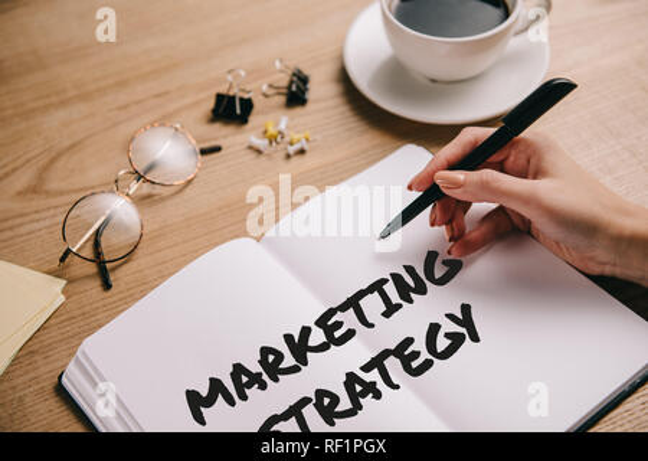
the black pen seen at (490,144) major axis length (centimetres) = 13.2
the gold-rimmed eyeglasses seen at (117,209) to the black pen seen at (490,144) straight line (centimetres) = 22.7
